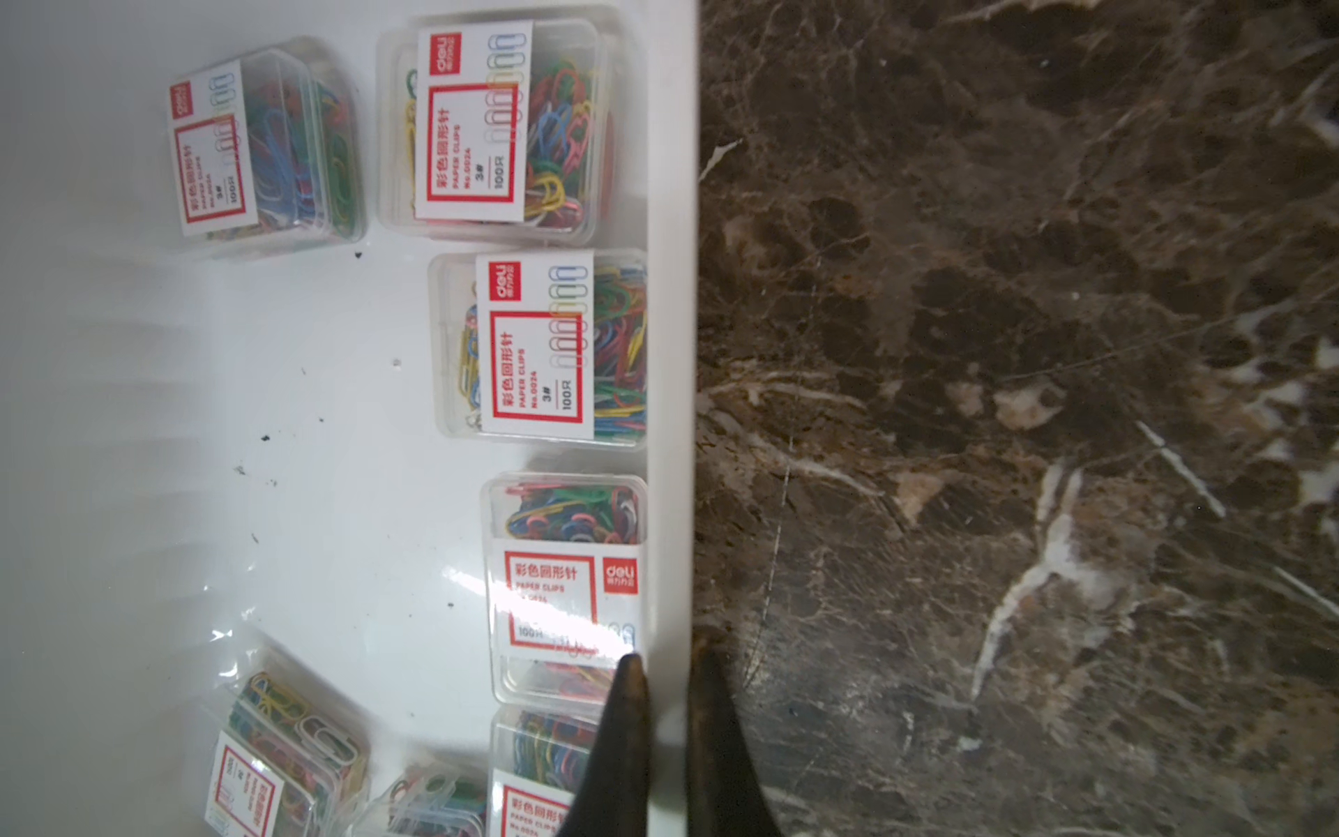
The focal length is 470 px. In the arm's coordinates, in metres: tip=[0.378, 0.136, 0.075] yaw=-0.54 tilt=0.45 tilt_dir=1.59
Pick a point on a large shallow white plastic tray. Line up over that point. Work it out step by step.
Large shallow white plastic tray: pixel (178, 527)
Where the gripper would land: (716, 562)
Error right in the image ≈ -0.208 m
Error up in the image ≈ 0.000 m
Image right, in the arm's axes = (cos(yaw), sin(yaw)) = (cos(-0.54), sin(-0.54)) = (0.858, -0.514)
Image up, in the arm's axes = (-sin(yaw), cos(yaw)) = (0.514, 0.858)
Move = error right × image right + error up × image up = -0.208 × (0.858, -0.514) + 0.000 × (0.514, 0.858) = (-0.178, 0.107) m
Goal = tip + move = (0.378, 0.136) + (-0.178, 0.107) = (0.200, 0.243) m
Length of the move = √((-0.178)² + 0.107²) = 0.208 m
Lined up before the move (within 0.02 m)? 0.208 ≥ 0.02, so no
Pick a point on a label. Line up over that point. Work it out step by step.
Label: pixel (471, 117)
Where the gripper would land: (716, 562)
Error right in the image ≈ -0.062 m
Error up in the image ≈ 0.120 m
Image right, in the arm's axes = (cos(yaw), sin(yaw)) = (cos(-0.54), sin(-0.54)) = (0.858, -0.514)
Image up, in the arm's axes = (-sin(yaw), cos(yaw)) = (0.514, 0.858)
Move = error right × image right + error up × image up = -0.062 × (0.858, -0.514) + 0.120 × (0.514, 0.858) = (0.008, 0.135) m
Goal = tip + move = (0.378, 0.136) + (0.008, 0.135) = (0.386, 0.271) m
Length of the move = √(0.008² + 0.135²) = 0.135 m
Lined up before the move (within 0.02 m)? 0.135 ≥ 0.02, so no
